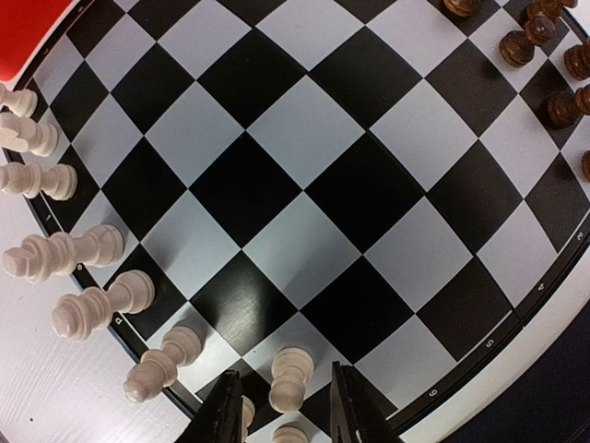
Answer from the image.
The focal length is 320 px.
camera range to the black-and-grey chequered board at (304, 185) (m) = 0.114
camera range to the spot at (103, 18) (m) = 0.122
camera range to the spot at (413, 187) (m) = 0.109
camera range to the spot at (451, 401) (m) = 0.125
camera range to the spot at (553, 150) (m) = 0.101
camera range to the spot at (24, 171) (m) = 0.094
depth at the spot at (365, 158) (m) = 0.111
